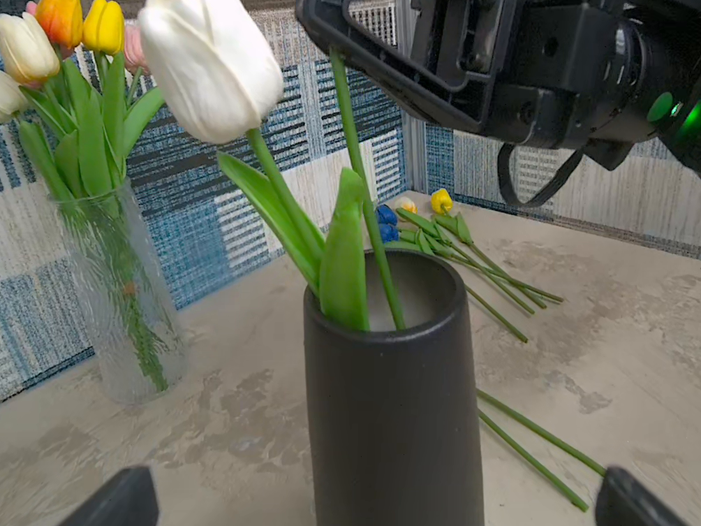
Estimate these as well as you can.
Prompt: In a mirror-image copy of the picture, is the white tulip at (212,66) farther right than the black vase?
Response: yes

Prompt: In the picture, if the white tulip at (212,66) slid a little to the right, would the sideways gap between the white tulip at (212,66) and the black vase widen?
Response: no

Prompt: If a banner gradually covered the image from the top down, which of the black vase or the yellow-headed tulip at (105,31) would be hidden first?
Response: the yellow-headed tulip

Prompt: With y growing downward, would a filter keeping objects whose y is greater than the y of the white tulip at (212,66) keep the black vase?
Response: yes

